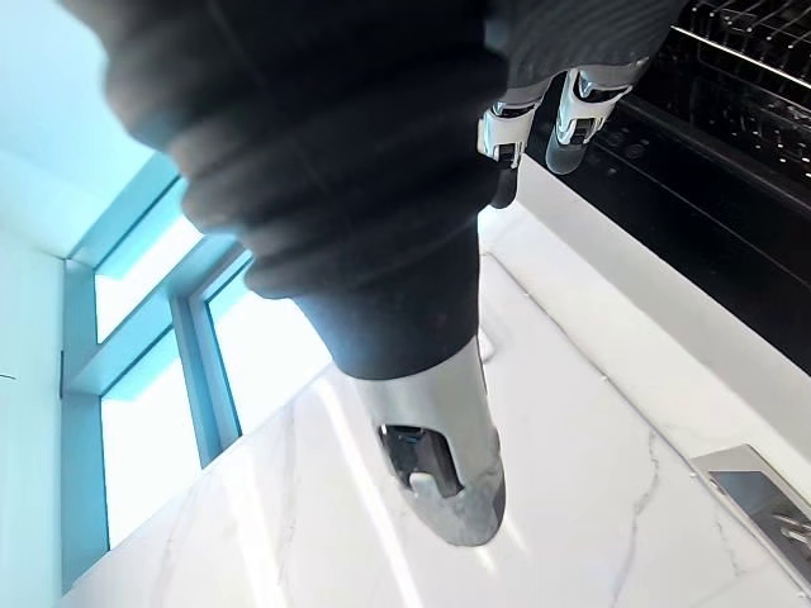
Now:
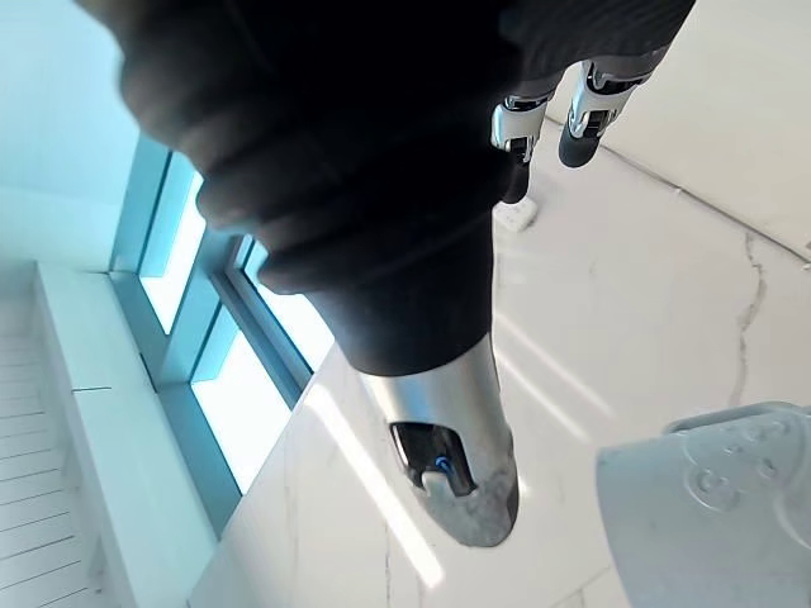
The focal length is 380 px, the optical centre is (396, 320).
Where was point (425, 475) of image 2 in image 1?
on the gripper
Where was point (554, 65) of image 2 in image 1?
on the gripper
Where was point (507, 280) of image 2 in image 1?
hidden
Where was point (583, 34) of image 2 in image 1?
on the gripper
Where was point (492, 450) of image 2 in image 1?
on the gripper
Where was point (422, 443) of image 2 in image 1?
on the gripper
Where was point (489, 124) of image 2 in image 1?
on the gripper
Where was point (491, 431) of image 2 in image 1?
on the gripper
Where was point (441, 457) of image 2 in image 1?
on the gripper
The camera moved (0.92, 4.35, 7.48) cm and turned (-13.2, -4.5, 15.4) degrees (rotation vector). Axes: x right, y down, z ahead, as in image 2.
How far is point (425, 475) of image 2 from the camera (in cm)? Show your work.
In image 1: it moves with the camera, so can't triangulate
Estimated depth ≈ 7.3 cm
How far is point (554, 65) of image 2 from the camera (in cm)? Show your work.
In image 1: it moves with the camera, so can't triangulate
Estimated depth ≈ 8.1 cm
